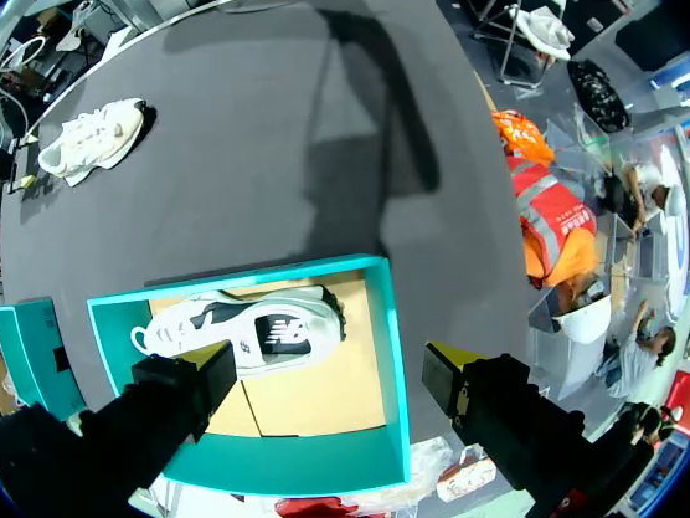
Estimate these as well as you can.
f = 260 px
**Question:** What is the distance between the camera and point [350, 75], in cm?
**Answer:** Estimated at 35.4 cm.

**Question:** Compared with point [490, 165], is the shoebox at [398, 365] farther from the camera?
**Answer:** no

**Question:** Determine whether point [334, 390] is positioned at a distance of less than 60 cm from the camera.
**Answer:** yes

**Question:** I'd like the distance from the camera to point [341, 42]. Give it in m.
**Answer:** I'd estimate 0.350 m.

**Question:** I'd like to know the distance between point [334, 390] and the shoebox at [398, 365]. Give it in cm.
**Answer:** About 17.8 cm apart.

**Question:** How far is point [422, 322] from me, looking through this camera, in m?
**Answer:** About 0.374 m from the camera.

